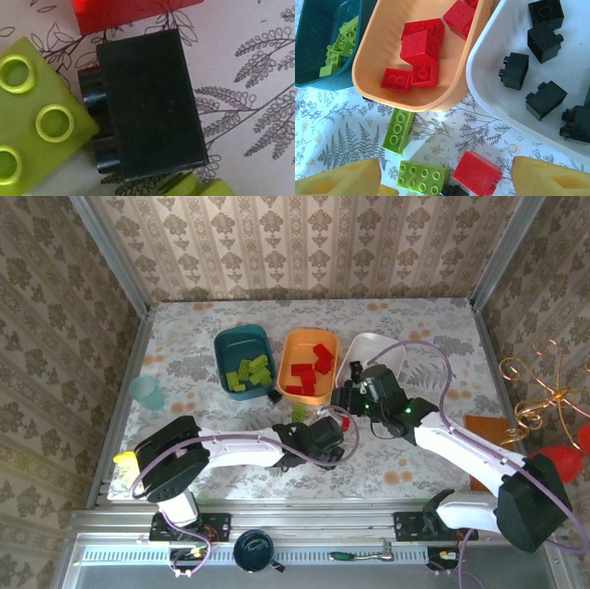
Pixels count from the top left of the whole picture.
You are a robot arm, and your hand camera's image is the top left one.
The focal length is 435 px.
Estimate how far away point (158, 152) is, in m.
0.094
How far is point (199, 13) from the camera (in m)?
0.130
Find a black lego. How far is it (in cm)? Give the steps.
Pixel: (144, 107)
Edges: (127, 38), (154, 176)
Span in pixels = sqrt((154 - 127)**2 + (176 - 38)**2) = 141 px
Actual span ~ 3.1 cm
Depth = focal length * actual span / span in pixels = 435 * 3.1 / 141 = 9.6 cm
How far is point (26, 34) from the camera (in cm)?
13.0
